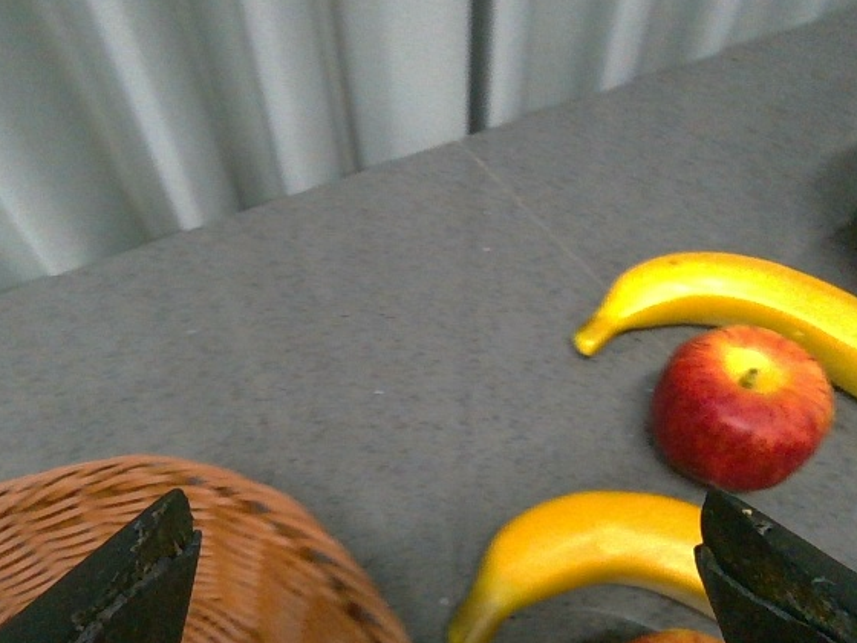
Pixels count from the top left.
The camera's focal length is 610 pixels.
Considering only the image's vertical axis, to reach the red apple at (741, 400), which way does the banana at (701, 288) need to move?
Down
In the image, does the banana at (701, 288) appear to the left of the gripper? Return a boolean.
False
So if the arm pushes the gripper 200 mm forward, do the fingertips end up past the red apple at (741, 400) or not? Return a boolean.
True
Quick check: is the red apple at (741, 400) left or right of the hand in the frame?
Right
